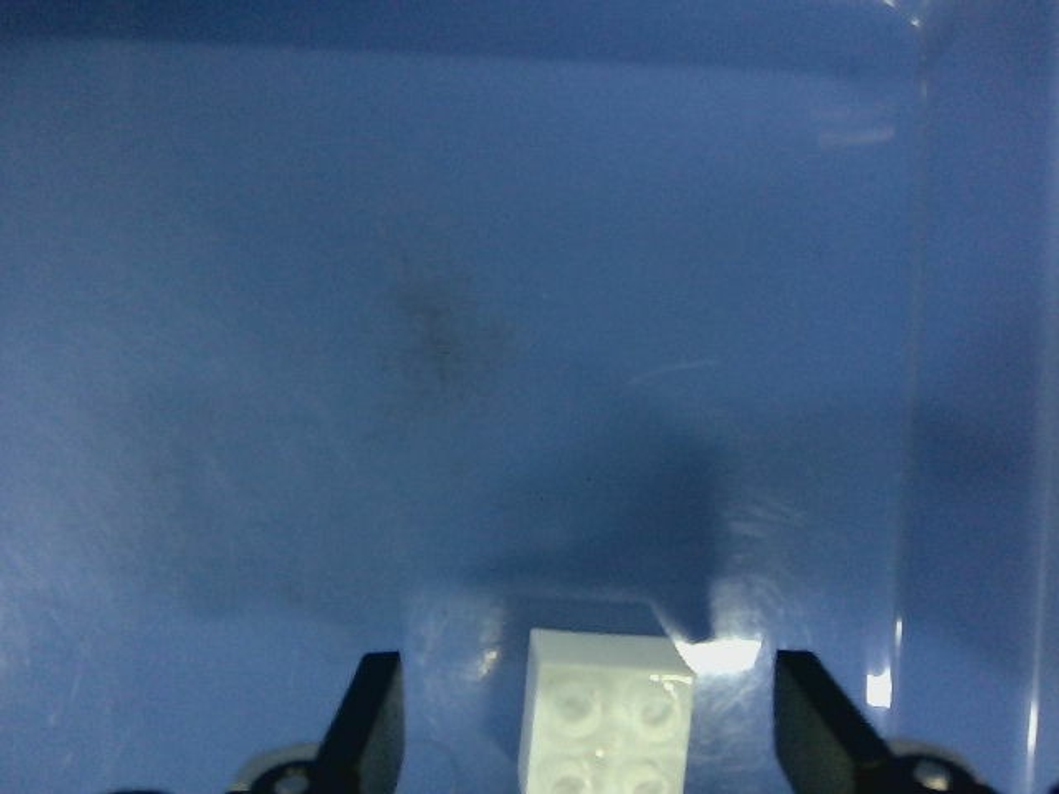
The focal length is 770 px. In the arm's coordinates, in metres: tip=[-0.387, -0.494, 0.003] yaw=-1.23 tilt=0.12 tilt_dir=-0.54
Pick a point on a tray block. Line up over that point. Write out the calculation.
Tray block: at (606, 718)
Spot straight below the gripper: (593, 675)
Offset right in the image: about 0.001 m
Offset up in the image: about -0.005 m
Image right, in the arm's axes = (cos(yaw), sin(yaw)) = (cos(-1.23), sin(-1.23)) = (0.334, -0.942)
Image up, in the arm's axes = (-sin(yaw), cos(yaw)) = (0.942, 0.334)
Move = offset right * image right + offset up * image up = 0.001 * (0.334, -0.942) + (-0.005) * (0.942, 0.334) = (-0.004, -0.003) m
New position = tip + move = (-0.387, -0.494) + (-0.004, -0.003) = (-0.391, -0.497) m
Length of the move = sqrt((-0.004)^2 + (-0.003)^2) = 0.005 m
Lined up to begin with (within 0.02 m)? 0.005 < 0.02, so yes
